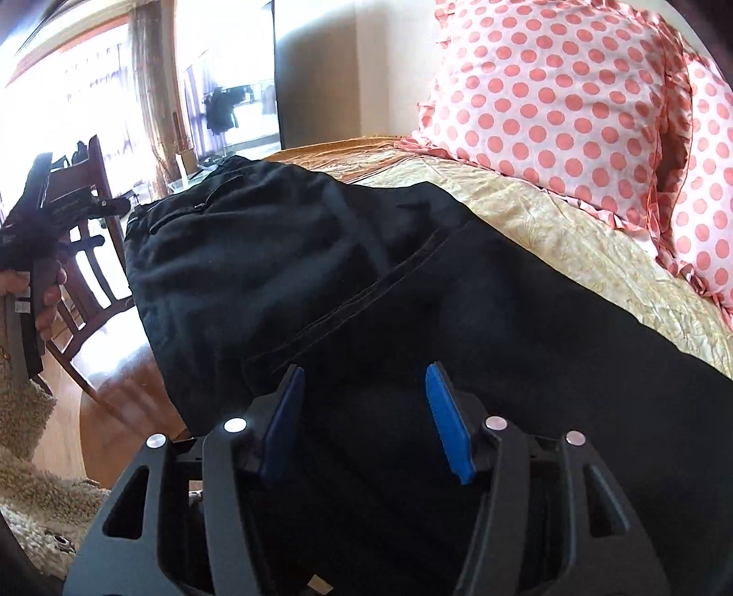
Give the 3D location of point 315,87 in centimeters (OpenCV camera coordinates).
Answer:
(-15.9, -66.5, 70.0)

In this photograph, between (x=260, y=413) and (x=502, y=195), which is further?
(x=502, y=195)

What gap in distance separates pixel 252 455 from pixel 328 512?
5.1 cm

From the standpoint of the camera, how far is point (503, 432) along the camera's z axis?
0.220 feet

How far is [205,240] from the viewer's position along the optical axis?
0.221 m

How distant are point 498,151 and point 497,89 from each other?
113mm

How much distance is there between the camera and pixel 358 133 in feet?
2.451

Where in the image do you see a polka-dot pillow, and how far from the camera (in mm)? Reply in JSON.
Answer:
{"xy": [550, 106], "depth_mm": 281}

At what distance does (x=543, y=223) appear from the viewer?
0.859ft

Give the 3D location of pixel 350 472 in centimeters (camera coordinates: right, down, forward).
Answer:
(-0.6, 7.0, 9.8)

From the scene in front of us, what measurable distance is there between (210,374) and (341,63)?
2.925 ft

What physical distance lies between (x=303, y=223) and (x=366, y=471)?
0.198 m

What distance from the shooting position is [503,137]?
1.165 feet

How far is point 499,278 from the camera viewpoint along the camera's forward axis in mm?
161

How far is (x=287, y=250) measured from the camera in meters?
0.211

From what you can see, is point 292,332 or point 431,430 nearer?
point 431,430

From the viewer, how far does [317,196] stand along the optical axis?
0.836ft

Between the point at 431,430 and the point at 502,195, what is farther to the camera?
the point at 502,195
